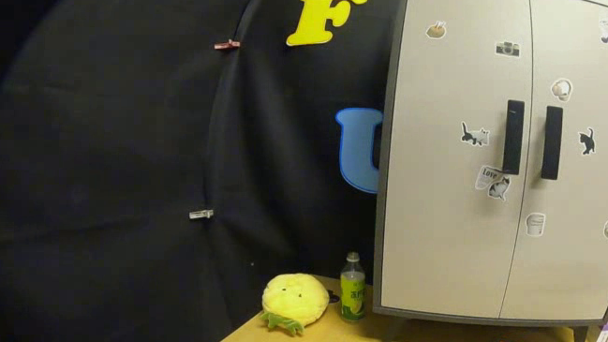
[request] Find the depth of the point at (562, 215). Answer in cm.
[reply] 37.0 cm
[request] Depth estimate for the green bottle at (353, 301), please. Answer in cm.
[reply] 70.2 cm
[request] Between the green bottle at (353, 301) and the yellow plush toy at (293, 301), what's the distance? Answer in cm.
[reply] 15.7 cm
